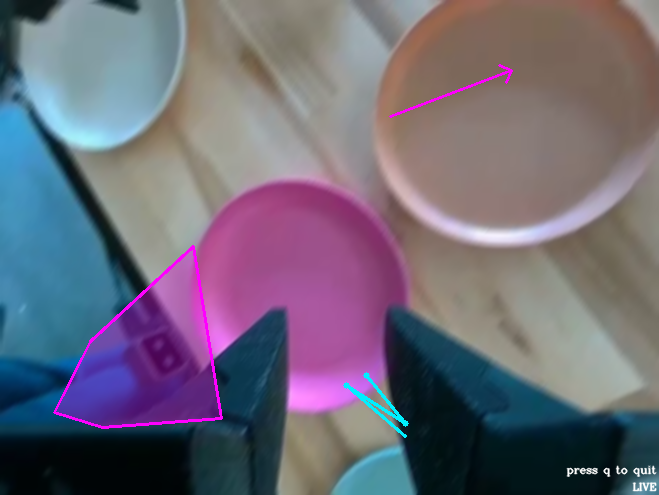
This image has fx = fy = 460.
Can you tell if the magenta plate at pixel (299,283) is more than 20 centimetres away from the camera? Yep.
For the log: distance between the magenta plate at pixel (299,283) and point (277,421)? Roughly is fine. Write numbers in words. Thirty-two centimetres.
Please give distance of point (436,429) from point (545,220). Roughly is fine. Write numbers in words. Thirty centimetres.
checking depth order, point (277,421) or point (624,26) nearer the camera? Point (277,421).
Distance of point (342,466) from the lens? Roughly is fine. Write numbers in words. Forty centimetres.
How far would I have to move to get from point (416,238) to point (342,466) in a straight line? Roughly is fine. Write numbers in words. Twenty-one centimetres.
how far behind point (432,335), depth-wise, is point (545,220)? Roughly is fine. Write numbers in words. Twenty-five centimetres.
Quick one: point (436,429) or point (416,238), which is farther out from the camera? Point (416,238).
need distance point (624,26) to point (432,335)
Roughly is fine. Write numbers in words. Thirty-two centimetres.
